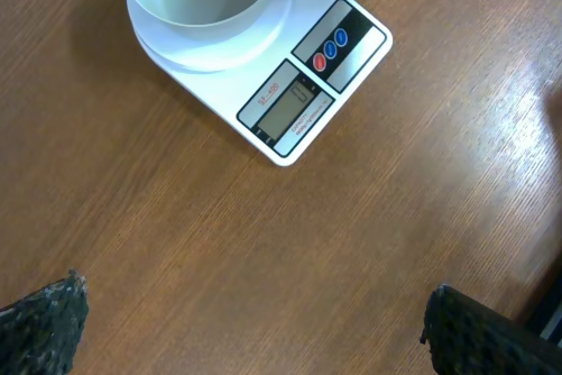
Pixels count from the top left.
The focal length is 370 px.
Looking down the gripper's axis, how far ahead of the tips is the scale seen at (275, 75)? 244 mm.
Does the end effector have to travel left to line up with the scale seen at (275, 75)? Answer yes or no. No.
